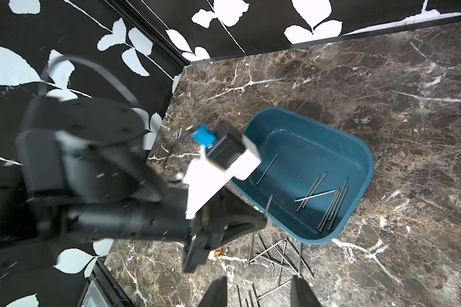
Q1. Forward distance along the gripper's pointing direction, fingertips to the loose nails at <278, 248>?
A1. 21.0 cm.

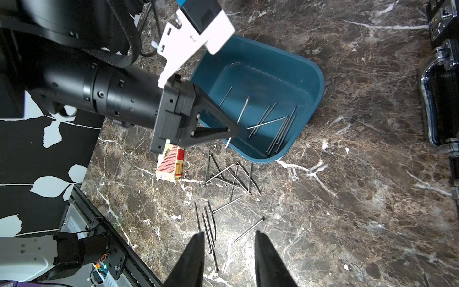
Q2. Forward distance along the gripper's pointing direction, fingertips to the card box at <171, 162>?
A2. 27.0 cm.

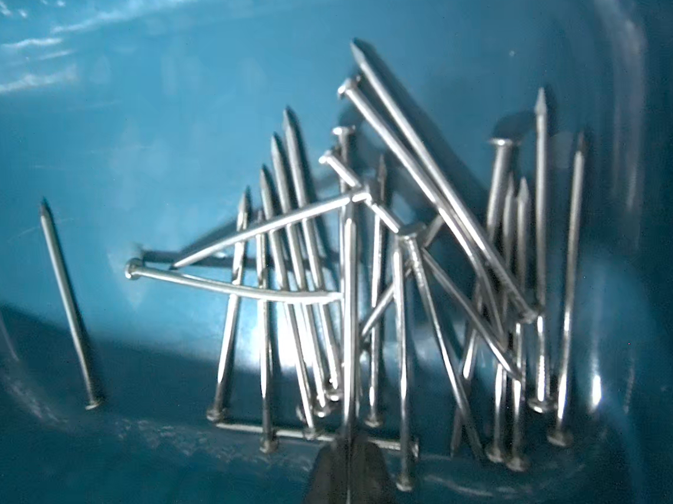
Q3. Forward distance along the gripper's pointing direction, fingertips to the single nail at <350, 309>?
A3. 2.6 cm.

